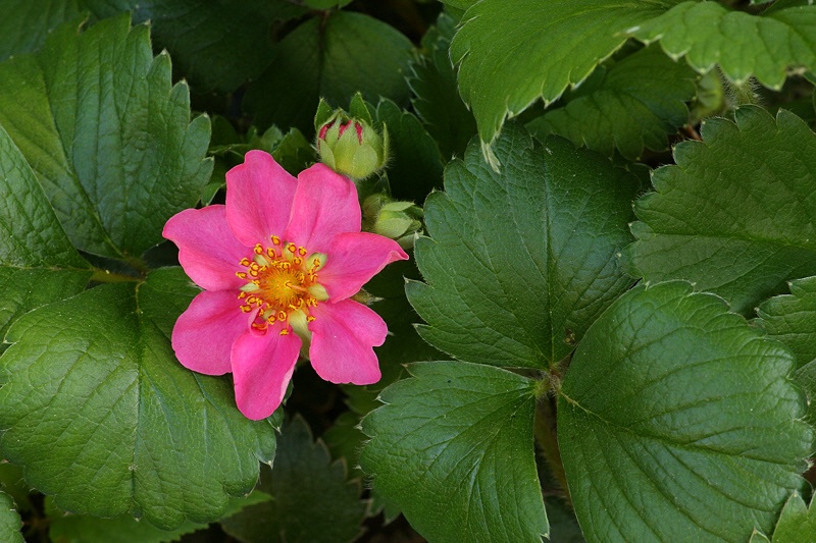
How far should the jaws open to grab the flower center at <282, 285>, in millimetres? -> Just about 14 millimetres.
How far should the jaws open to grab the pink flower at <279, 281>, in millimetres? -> Just about 36 millimetres.
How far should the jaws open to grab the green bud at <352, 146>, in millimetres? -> Just about 10 millimetres.
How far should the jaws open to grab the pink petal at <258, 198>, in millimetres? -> Just about 9 millimetres.
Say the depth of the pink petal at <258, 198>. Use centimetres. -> I'd say 17.8 centimetres.
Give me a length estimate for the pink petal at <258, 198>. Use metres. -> 0.014 metres, roughly.
